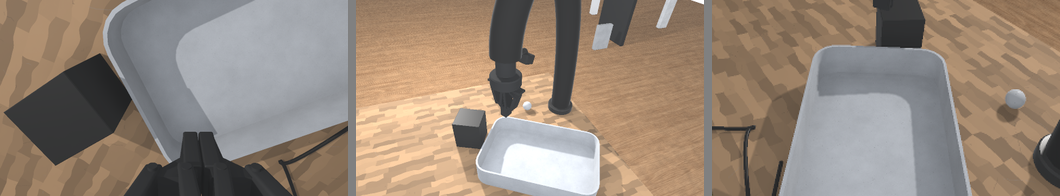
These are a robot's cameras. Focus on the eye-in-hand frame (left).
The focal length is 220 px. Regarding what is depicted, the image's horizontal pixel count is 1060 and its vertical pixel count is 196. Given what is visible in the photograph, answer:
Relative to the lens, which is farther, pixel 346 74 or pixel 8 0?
pixel 346 74

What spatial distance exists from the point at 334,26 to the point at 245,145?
6.91 inches

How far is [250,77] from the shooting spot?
28.1 cm

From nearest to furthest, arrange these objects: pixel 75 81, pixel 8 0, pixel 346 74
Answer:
pixel 75 81
pixel 8 0
pixel 346 74

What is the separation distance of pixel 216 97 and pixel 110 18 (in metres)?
0.16

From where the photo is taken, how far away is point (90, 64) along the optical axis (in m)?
0.24

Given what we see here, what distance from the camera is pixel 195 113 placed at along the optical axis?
302 millimetres

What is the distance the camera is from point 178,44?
26.8 cm

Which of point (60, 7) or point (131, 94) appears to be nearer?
point (131, 94)

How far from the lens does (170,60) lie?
27.5cm

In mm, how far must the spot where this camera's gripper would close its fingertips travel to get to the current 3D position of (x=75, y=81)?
132

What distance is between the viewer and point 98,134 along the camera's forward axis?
0.21m

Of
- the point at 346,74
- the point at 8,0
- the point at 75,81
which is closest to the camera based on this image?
the point at 75,81

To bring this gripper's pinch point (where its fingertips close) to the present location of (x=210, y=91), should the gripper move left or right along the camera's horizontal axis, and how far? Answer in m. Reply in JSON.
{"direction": "right", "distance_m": 0.035}

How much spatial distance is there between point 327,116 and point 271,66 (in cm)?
8.6

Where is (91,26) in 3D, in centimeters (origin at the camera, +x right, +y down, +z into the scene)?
(-10.2, -8.8, 26.5)

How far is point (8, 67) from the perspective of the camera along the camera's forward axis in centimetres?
28.7

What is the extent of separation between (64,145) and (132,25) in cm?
15.4

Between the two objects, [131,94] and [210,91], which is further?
[210,91]

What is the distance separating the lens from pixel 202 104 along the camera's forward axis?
296 millimetres

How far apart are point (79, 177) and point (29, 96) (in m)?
0.20

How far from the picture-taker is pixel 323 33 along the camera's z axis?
0.850ft

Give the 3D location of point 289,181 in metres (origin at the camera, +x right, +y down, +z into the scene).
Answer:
(0.181, 0.131, 0.339)

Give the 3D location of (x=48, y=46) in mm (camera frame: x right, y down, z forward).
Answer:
(-160, -65, 276)

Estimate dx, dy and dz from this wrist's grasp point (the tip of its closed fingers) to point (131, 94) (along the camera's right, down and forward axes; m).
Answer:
(-0.061, -0.034, 0.105)

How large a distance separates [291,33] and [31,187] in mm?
452
